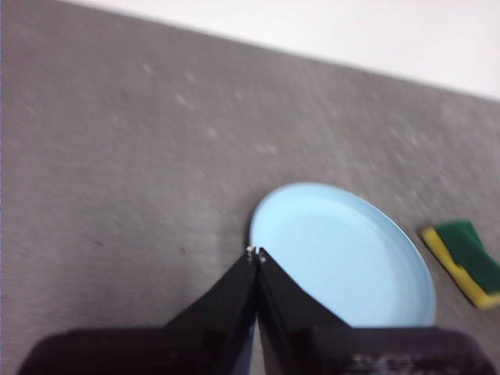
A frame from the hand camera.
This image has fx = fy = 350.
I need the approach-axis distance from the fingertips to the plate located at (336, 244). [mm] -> 237
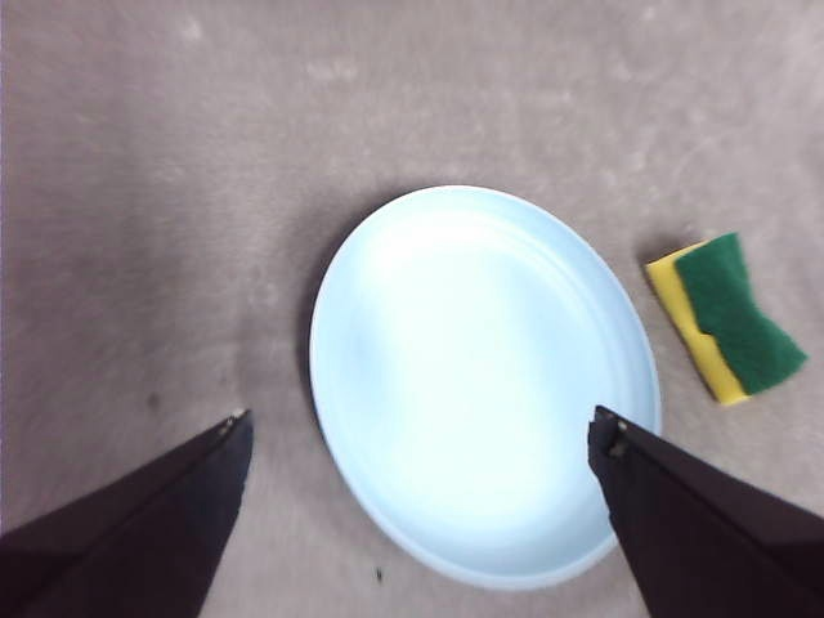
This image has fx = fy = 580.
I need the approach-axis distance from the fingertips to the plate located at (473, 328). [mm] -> 182
